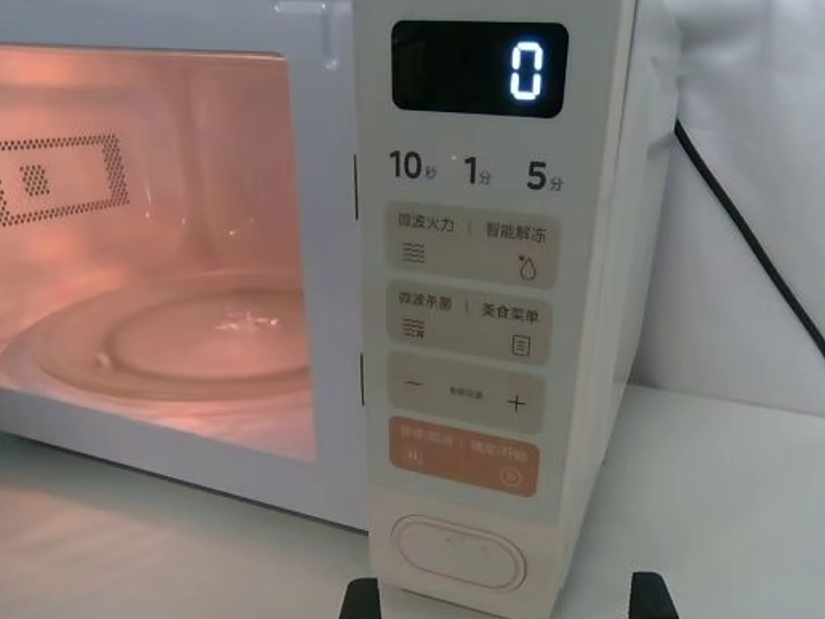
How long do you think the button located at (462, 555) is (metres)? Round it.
I make the button located at (462, 555) about 0.06 meters.

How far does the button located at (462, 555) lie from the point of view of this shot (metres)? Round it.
Roughly 0.26 meters from the viewpoint.

